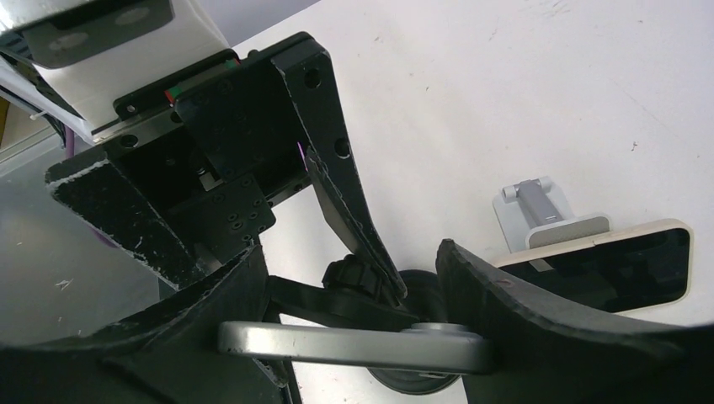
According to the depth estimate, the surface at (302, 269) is 408 mm from the camera.
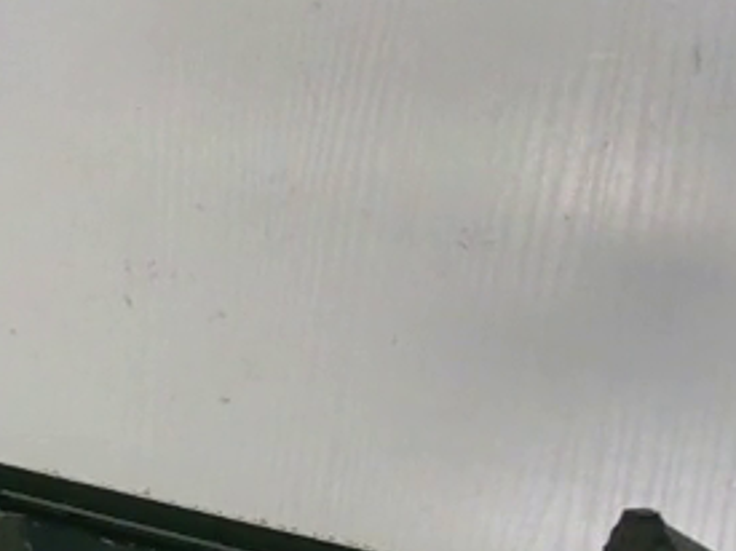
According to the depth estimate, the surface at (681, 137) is 342 mm from the camera.
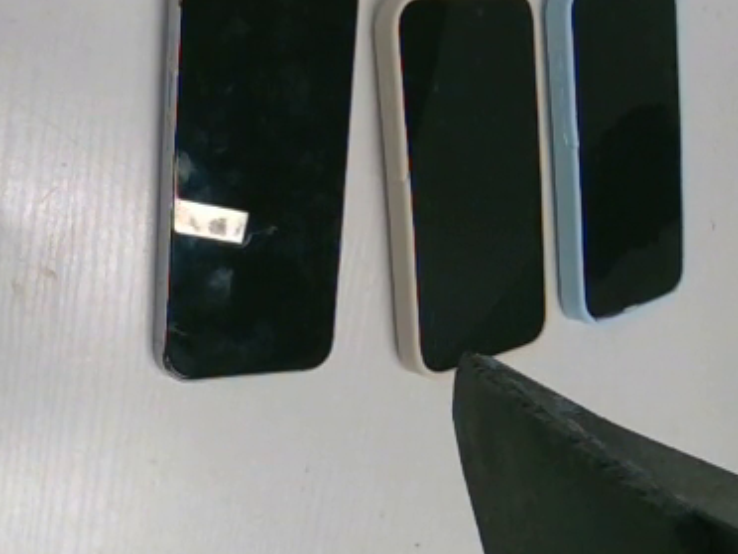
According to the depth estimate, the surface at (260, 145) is 292 mm from the camera.
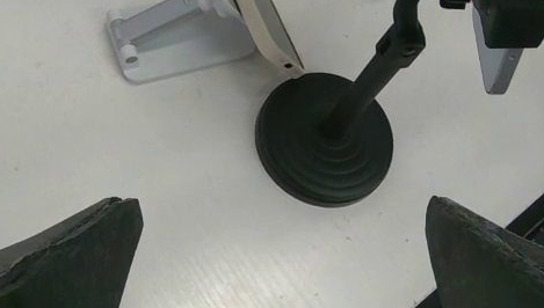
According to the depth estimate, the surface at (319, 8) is 458 mm from the camera.
